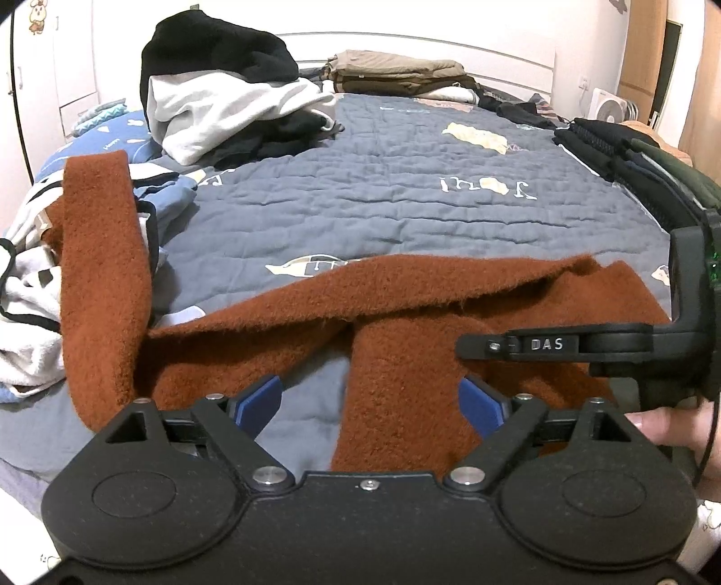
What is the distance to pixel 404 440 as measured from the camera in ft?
0.625

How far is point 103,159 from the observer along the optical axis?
0.249 metres

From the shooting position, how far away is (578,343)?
0.139 m

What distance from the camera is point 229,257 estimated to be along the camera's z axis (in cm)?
35.7

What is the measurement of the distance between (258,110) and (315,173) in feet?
0.633

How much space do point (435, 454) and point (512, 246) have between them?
32.6 cm

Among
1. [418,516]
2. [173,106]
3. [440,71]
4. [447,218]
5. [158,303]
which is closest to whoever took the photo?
[418,516]

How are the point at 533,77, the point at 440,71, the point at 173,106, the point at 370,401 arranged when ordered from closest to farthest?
1. the point at 370,401
2. the point at 173,106
3. the point at 440,71
4. the point at 533,77

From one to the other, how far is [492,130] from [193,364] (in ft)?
3.577

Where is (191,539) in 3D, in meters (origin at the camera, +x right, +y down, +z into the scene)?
(-0.030, 0.040, 0.039)

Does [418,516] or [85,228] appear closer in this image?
[418,516]

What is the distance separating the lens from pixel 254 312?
228 mm

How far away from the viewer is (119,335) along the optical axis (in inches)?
7.05

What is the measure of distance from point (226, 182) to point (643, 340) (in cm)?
58.6

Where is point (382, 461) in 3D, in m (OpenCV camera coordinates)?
(0.007, 0.095, 0.179)

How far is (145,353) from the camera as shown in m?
0.208

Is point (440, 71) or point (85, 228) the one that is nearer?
point (85, 228)

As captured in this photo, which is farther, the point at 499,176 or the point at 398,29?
the point at 398,29

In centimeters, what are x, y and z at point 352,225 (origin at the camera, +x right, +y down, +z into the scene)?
(-2.3, -9.0, 41.6)

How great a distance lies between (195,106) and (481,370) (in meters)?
0.670

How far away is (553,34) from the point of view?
1282 mm

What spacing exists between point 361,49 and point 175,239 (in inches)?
60.31

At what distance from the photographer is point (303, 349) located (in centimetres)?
25.0
